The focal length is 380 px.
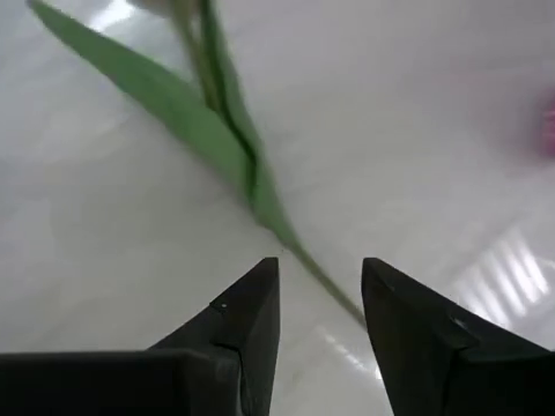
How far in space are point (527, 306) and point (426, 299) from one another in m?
0.227

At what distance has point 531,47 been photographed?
19.9cm

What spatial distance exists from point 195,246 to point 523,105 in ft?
0.639

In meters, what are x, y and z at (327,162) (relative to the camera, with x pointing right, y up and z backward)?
(0.024, 0.022, -0.178)

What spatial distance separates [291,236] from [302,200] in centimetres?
1.8

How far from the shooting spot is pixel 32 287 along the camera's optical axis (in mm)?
151

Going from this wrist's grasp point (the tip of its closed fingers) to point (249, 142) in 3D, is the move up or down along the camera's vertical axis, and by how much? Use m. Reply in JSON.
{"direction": "up", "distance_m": 0.049}

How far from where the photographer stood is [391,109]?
18.2 centimetres

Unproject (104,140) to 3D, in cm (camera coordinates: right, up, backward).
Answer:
(-6.7, 2.6, -14.7)

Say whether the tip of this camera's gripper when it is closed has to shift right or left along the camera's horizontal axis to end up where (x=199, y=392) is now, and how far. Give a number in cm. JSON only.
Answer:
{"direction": "left", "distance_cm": 2.1}

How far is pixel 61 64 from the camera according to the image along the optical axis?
0.449ft

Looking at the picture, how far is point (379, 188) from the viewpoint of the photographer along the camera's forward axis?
0.624ft

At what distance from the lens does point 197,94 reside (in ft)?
0.502

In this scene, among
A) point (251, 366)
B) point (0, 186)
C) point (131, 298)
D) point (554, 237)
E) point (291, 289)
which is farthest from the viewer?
point (554, 237)

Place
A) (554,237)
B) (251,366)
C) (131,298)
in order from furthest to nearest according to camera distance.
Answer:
(554,237) > (131,298) > (251,366)

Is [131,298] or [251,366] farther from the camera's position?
[131,298]

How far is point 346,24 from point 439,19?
0.051 metres

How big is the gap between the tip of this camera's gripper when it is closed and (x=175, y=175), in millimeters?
81

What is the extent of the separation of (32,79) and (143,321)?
0.106 metres

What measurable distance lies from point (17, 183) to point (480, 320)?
6.15 inches

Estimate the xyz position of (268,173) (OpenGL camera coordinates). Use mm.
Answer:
(-4, 15, -170)

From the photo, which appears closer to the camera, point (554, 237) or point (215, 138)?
point (215, 138)

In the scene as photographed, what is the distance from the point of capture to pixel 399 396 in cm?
7.9

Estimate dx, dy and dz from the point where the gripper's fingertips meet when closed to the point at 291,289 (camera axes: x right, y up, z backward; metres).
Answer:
(-0.006, -0.021, -0.078)

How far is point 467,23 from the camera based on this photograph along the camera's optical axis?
184 millimetres

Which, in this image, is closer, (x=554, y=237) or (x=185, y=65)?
(x=185, y=65)

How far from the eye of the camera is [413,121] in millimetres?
187
